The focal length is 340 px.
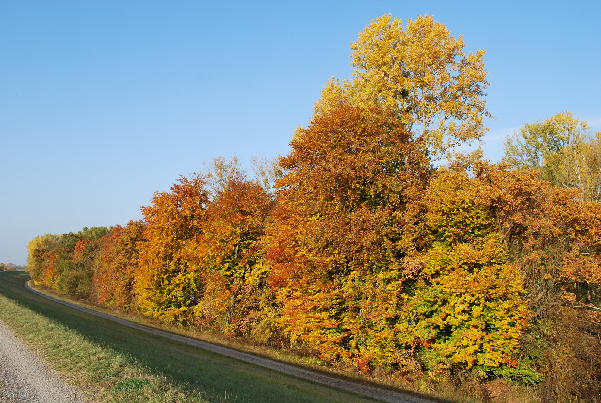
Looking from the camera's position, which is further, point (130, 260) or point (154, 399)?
point (130, 260)

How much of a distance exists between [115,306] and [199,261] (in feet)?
82.0

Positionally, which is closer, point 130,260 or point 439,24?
point 439,24

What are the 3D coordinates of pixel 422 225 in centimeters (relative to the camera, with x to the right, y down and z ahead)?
(720, 142, 2022)

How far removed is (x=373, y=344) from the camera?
20016 mm

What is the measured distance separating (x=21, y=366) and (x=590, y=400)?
2153cm

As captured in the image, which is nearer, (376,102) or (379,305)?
(379,305)

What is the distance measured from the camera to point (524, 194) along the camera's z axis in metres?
18.1

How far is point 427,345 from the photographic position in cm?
1853

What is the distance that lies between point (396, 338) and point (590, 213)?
11.6m

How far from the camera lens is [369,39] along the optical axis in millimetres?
25297

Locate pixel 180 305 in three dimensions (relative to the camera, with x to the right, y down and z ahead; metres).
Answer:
(-12.11, 10.44, 34.53)

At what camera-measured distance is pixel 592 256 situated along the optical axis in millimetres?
17172

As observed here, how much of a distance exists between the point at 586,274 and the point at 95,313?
4699 cm

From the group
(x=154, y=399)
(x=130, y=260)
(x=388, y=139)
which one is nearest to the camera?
(x=154, y=399)

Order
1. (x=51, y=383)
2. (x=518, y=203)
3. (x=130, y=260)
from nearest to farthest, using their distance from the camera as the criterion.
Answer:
(x=51, y=383) → (x=518, y=203) → (x=130, y=260)

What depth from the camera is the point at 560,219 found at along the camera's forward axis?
17469mm

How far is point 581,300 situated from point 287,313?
16.6 m

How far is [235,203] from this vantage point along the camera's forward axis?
3122 centimetres

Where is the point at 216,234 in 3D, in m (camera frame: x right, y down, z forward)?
(-7.70, 2.98, 31.25)

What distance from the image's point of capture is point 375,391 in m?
16.7

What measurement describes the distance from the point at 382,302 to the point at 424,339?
281 centimetres

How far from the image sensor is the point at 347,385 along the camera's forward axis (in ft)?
58.0
